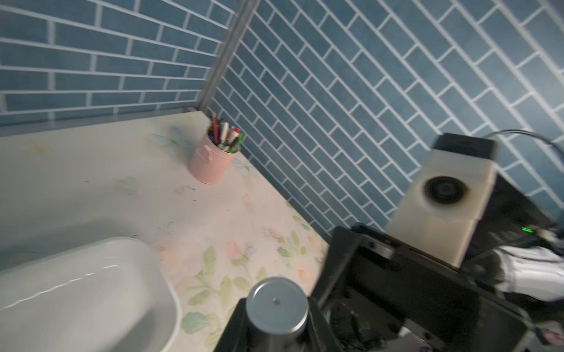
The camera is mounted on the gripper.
Q1. For the surface at (188, 160) and the surface at (161, 243), whose distance to the camera is larger?
A1. the surface at (188, 160)

Q2. Please estimate how far the surface at (196, 305) lies from the surface at (161, 243). (Unit: m)
A2. 0.126 metres

Q3. In this picture, how far from the camera is the surface at (85, 151) in m?
A3. 0.385 metres

Q4. Checking: how far is the surface at (326, 157) from the surface at (85, 229) in m?
A4. 0.609 metres

Q5. The surface at (213, 216) and the surface at (196, 305): which one is nearer to the camera?
A5. the surface at (196, 305)

Q6. Tell me the distance from the camera to the surface at (85, 229). (Unit: m)
A6. 0.317 metres

Q7. I want to know how far the surface at (326, 157) is from the camera. (Unit: m)
A7. 0.662 metres

